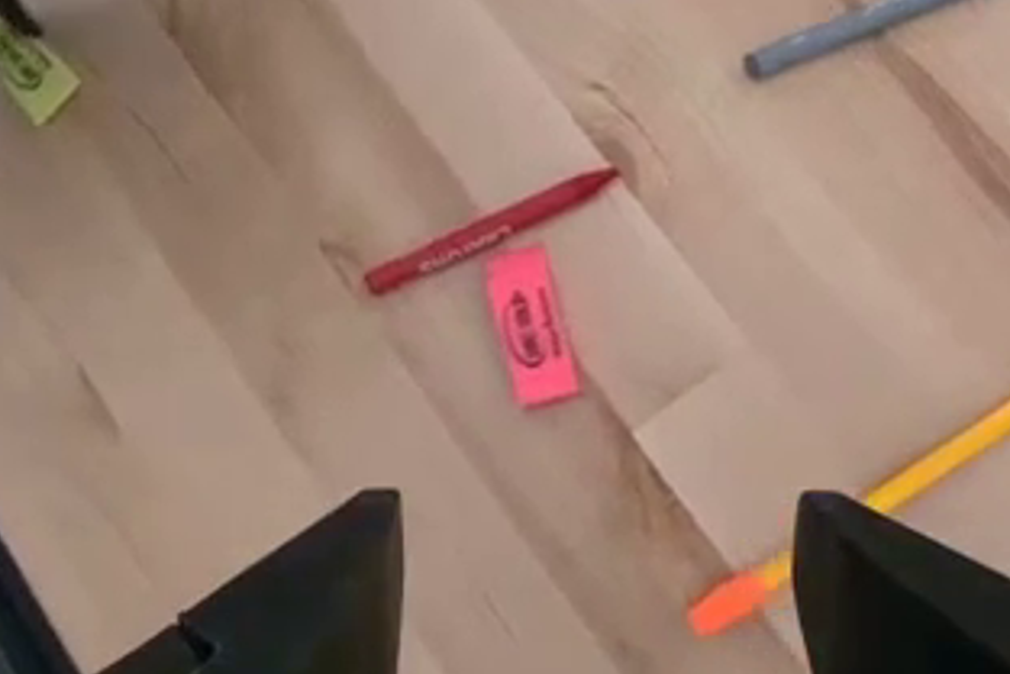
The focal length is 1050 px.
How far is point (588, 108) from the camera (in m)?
0.339
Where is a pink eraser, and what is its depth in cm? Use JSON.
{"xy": [534, 320], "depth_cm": 32.9}
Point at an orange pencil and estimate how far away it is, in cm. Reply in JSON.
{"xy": [947, 456], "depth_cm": 30.0}
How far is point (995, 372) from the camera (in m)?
0.307
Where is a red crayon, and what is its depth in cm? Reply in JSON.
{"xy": [492, 233], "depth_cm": 33.6}
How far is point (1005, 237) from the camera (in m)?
0.311
